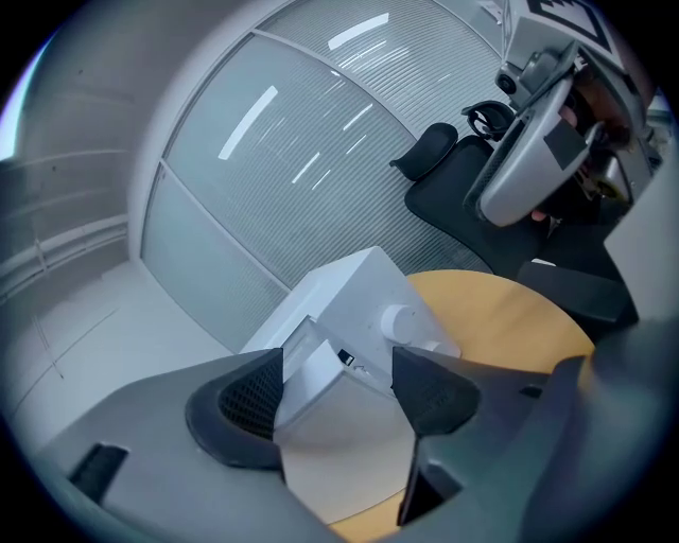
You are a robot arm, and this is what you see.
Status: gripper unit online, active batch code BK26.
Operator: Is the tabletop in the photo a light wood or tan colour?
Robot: Yes, it is.
Operator: What's the range from the camera to pixel column 450, row 333?
Robot: About 267 millimeters
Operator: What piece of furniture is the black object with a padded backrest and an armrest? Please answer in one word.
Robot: Chair
Operator: Could you tell me how far apart the round knob near column 400, row 318 and pixel column 261, row 161 really are?
Robot: About 964 millimeters
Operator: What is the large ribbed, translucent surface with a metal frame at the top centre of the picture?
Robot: A glass partition
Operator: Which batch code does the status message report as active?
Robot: The active batch code is BK26.
